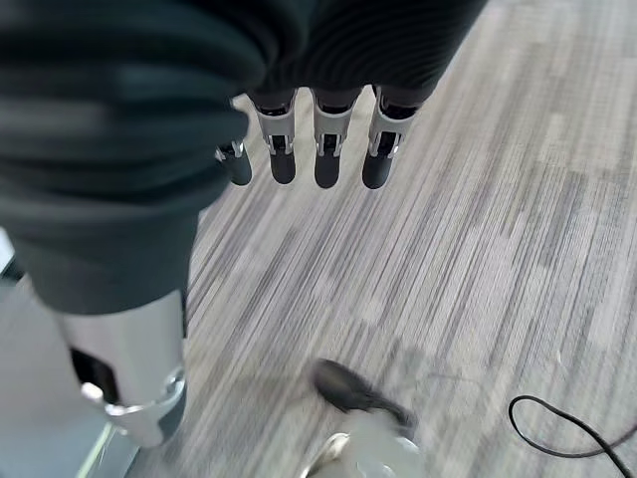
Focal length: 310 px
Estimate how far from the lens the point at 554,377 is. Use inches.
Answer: 20.4 in
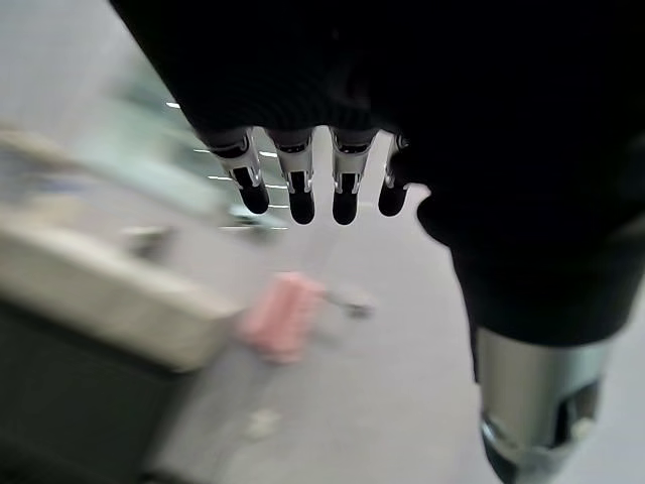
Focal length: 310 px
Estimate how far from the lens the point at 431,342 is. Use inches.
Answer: 43.7 in
